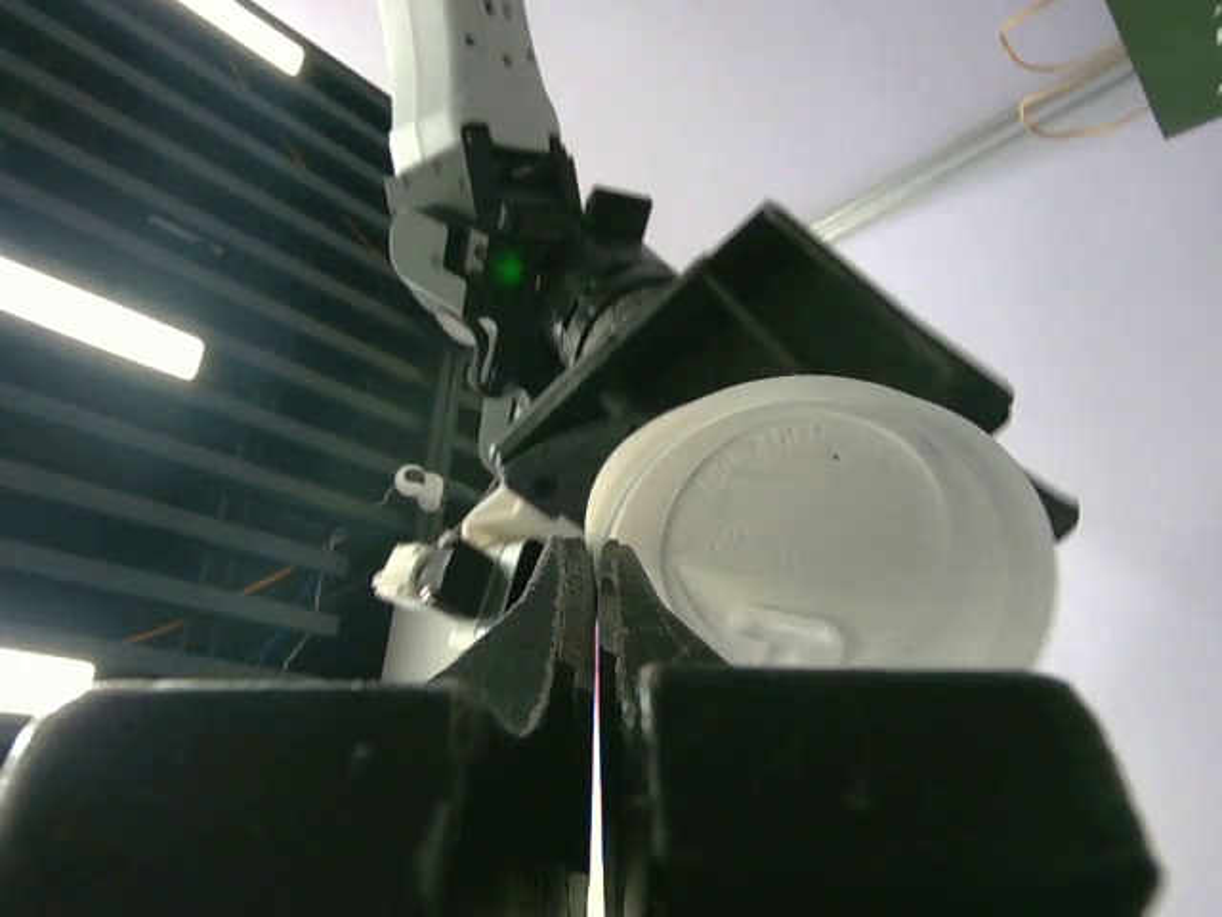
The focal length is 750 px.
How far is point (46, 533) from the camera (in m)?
2.547
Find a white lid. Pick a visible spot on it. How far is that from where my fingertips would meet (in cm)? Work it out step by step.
Where the fingertips would meet: at (595, 554), depth ≈ 14.9 cm
White lid: at (821, 520), depth ≈ 15.2 cm
Ahead = object depth - fingertip depth = 15.2 - 14.9 = 0.3 cm
Right of the fingertips ≈ 4.6 cm
Down from the fingertips ≈ -0.6 cm
Straight-line distance = √(ahead² + right² + down²) = √(0.3² + 4.6² + (-0.6)²) = 4.6 cm
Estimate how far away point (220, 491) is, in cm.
294.7
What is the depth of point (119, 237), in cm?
282.9
